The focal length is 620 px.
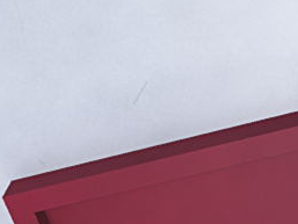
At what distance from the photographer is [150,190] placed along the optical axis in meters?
0.199

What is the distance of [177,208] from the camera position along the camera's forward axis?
0.200 metres

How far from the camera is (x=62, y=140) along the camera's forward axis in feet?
0.648

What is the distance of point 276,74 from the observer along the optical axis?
0.184 meters

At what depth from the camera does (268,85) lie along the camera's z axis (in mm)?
186

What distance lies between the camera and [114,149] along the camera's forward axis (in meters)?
0.197

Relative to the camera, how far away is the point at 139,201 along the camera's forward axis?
0.200 metres
